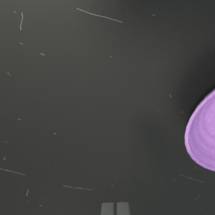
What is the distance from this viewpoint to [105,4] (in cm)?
20.8

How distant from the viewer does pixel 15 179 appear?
324 millimetres

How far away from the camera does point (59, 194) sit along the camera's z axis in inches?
13.57

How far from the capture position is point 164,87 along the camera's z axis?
0.840ft

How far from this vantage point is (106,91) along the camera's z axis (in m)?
0.256

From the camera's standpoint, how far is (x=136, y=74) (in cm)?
24.6

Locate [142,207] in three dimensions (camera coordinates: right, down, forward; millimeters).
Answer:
(44, 125, 371)

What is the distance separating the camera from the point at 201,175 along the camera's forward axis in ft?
1.108

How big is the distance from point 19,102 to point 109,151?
103 mm

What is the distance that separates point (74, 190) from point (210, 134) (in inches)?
6.47

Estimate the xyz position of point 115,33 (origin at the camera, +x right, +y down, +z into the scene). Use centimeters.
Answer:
(0.6, -5.7, 22.2)

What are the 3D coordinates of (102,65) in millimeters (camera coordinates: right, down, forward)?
(-4, -35, 239)

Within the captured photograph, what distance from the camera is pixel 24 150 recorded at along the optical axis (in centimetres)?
29.7

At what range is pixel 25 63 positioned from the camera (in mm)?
235
